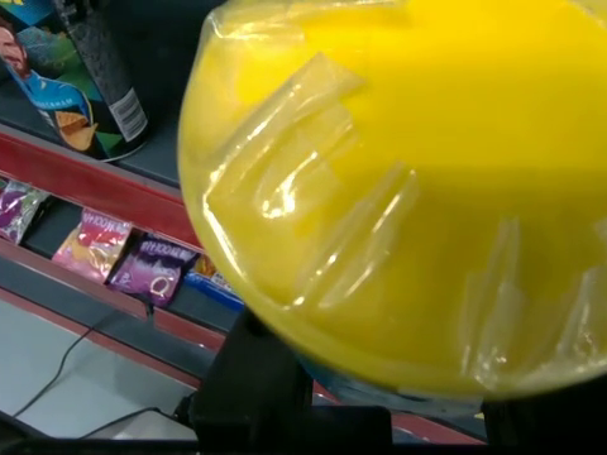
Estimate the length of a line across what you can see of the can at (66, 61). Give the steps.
Physical span ~ 6.7 cm
Edges: (24, 92), (108, 32)
Apparent span = sqrt((108 - 24)**2 + (92 - 32)**2) = 103 px
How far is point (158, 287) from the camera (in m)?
0.684
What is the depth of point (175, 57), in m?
0.385
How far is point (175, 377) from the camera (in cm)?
103.0
